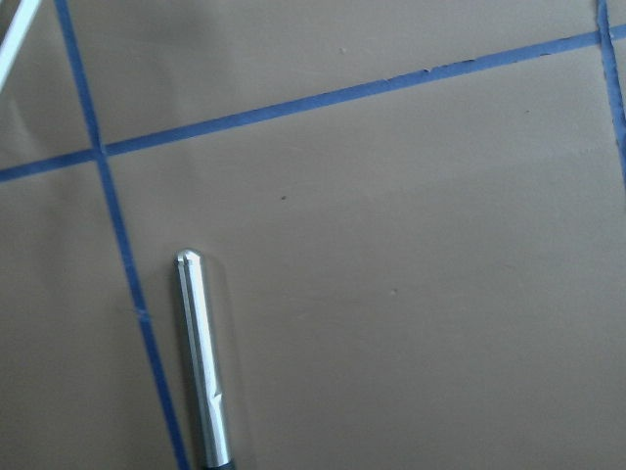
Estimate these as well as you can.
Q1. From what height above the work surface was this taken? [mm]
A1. around 360 mm

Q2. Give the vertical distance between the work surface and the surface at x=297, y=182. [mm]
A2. around 0 mm

